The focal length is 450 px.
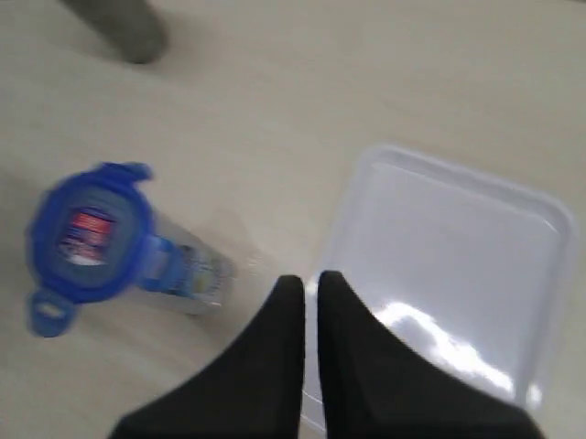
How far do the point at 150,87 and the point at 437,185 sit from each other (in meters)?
0.357

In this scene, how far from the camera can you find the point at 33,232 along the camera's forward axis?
308mm

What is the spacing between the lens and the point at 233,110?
52.0 centimetres

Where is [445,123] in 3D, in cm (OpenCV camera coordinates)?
(15.6, -8.0, 46.2)

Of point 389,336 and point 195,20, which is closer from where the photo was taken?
point 389,336

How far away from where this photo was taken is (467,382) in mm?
383

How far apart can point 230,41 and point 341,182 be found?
23.4cm

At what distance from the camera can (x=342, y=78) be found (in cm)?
50.4

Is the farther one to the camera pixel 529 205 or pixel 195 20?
pixel 195 20

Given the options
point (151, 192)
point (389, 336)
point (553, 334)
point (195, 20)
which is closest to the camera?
point (389, 336)

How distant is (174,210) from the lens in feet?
1.624

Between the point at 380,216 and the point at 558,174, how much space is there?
0.166 m

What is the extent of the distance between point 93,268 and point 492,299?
12.74 inches

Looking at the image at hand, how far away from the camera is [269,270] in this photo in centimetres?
45.2

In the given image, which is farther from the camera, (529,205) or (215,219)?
(215,219)

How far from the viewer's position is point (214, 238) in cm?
47.5

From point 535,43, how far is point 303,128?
0.253 meters

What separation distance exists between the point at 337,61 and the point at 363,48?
1.29 inches

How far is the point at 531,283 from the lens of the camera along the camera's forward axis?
1.301ft

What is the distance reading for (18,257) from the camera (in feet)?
1.693

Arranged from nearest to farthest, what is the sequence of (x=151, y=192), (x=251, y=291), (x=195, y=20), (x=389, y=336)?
(x=389, y=336) → (x=251, y=291) → (x=151, y=192) → (x=195, y=20)

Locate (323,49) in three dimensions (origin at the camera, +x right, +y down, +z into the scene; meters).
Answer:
(0.036, -0.176, 0.521)

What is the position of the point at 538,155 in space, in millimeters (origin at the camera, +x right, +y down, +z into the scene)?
(234, -44, 432)
